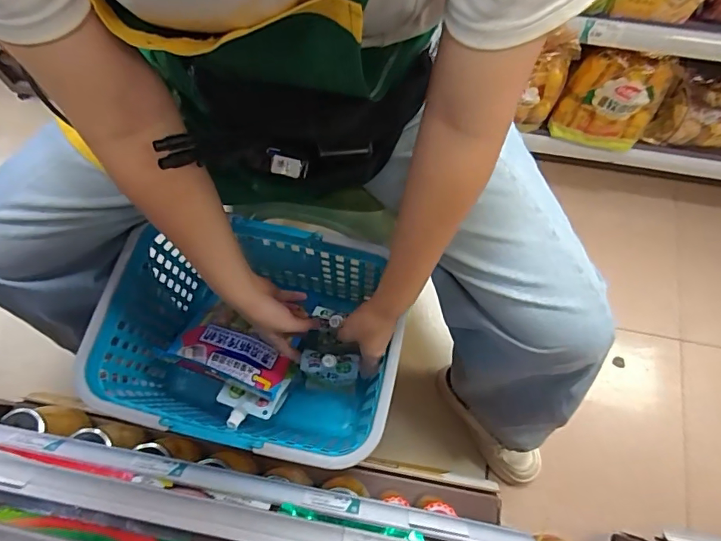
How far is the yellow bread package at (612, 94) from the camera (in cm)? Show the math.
Edge pixels: (550, 134), (677, 59)
Real size ≈ 29.9 cm
Apparent size = √((677 − 550)² + (134 − 59)²) = 147 px
Focal length ≈ 470 px
Distance from the camera = focal length × real size ÷ apparent size = 470 × 29.9 ÷ 147 = 95.6 cm
